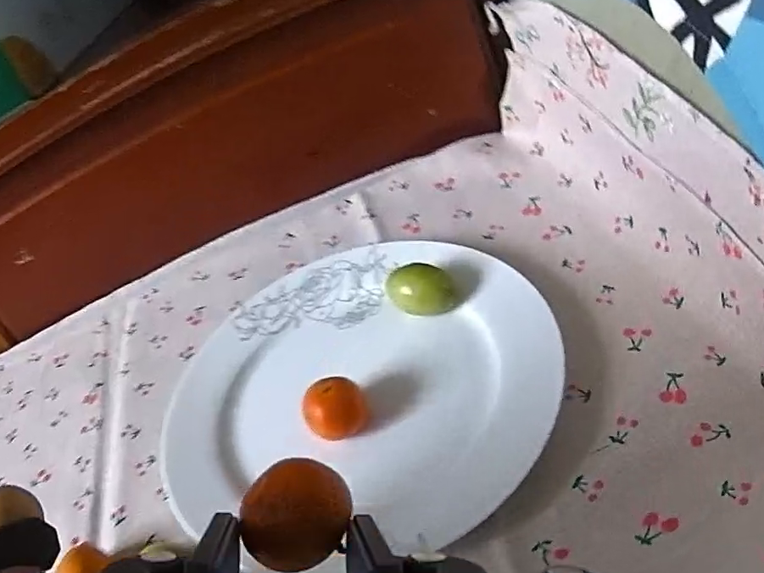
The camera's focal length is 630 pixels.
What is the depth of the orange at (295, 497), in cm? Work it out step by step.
Physical size ≈ 2.7 cm
Opposite edges: (295, 458), (295, 571)
Size in the image = 571 - 458 = 113 px
Depth = focal length * physical size / size in the image = 630 * 2.7 / 113 = 15.1 cm
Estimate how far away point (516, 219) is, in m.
0.352
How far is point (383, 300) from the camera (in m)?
0.347
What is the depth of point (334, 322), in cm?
35.3
